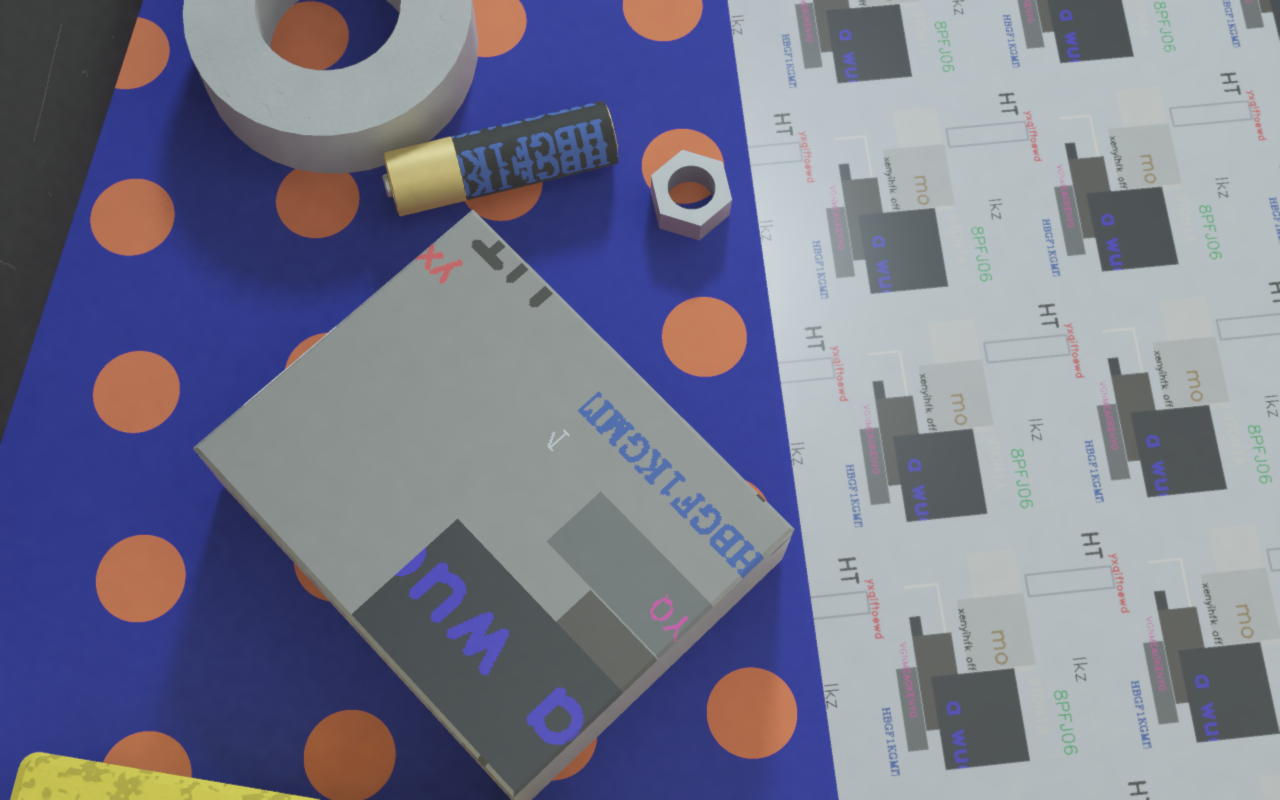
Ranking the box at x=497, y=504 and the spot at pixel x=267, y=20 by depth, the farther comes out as the spot at pixel x=267, y=20.
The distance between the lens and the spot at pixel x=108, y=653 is 14.3 in.
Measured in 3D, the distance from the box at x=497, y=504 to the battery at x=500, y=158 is 3.2 in.
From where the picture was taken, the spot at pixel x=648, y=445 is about 13.7 in away.
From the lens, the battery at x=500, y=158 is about 15.1 in away.
